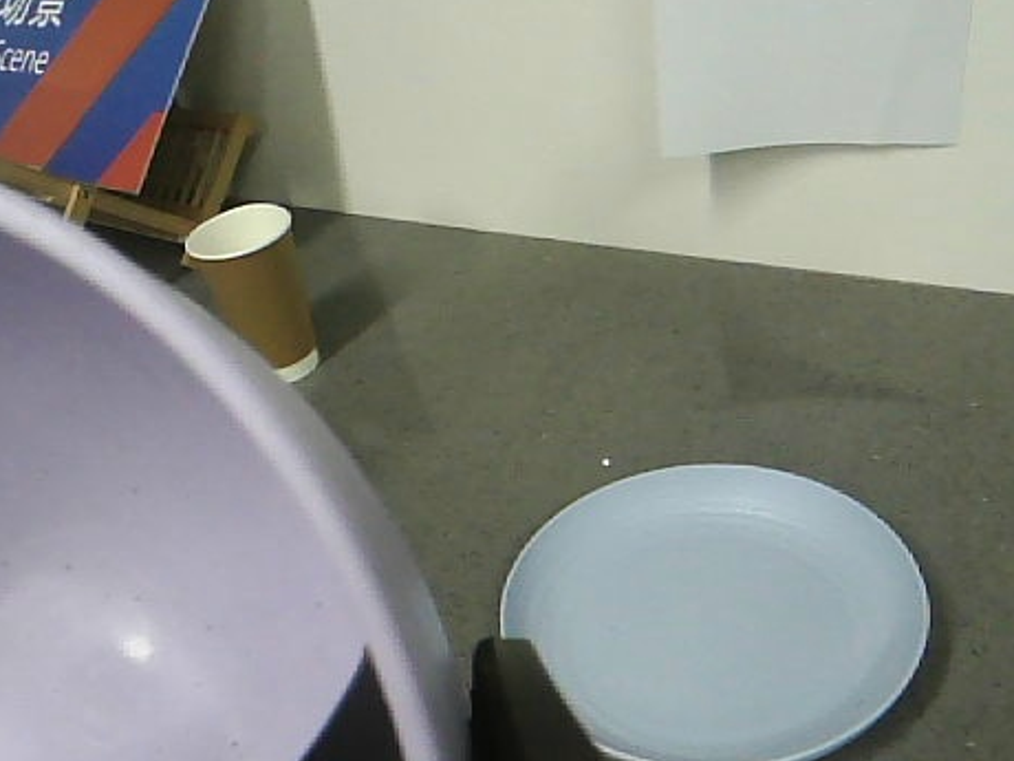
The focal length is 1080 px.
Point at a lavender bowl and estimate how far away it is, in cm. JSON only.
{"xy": [16, 616], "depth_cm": 16.2}
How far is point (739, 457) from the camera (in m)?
0.72
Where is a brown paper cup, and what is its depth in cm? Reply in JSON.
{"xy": [256, 287], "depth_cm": 85.6}
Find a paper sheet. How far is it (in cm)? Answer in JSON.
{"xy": [810, 45], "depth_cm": 76.4}
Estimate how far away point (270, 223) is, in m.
0.90
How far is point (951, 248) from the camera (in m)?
0.82
